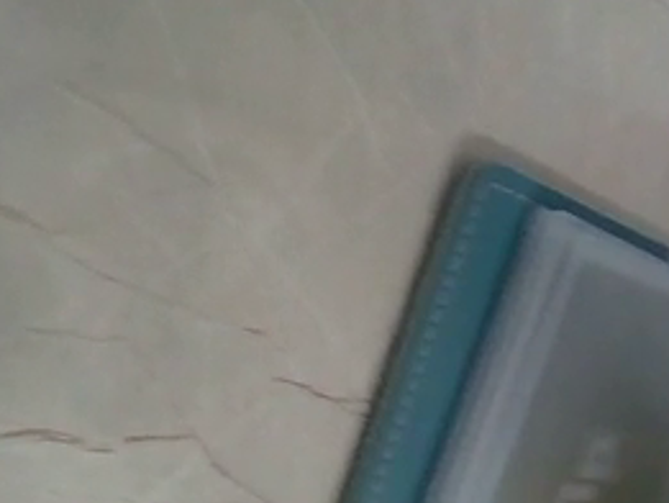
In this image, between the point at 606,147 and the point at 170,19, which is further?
the point at 606,147

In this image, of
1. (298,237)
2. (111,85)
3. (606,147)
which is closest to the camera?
(111,85)

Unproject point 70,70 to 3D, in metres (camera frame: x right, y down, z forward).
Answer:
(-0.031, -0.021, 0.125)

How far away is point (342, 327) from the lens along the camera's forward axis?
15.6 cm

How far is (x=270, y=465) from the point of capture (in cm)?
15.3

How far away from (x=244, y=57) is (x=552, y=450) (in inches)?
3.44

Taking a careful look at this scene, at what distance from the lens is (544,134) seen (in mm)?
173

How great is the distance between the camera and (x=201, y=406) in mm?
144

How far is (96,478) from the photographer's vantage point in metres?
0.136

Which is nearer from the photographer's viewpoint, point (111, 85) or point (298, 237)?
point (111, 85)

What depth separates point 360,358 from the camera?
0.522 feet

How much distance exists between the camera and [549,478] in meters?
0.176

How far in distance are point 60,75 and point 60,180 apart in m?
0.012

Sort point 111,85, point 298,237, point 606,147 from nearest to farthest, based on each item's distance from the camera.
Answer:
point 111,85 < point 298,237 < point 606,147

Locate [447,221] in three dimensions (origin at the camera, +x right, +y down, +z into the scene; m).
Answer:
(0.018, -0.005, 0.162)

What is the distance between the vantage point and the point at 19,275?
0.125 metres

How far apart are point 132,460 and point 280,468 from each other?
0.083 ft

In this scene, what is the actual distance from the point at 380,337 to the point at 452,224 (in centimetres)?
2.1

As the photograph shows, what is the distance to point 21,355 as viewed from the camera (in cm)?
12.7

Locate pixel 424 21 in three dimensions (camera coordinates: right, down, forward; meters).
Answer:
(0.014, -0.034, 0.153)

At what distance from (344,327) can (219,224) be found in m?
0.028

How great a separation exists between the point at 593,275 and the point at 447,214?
0.098 ft
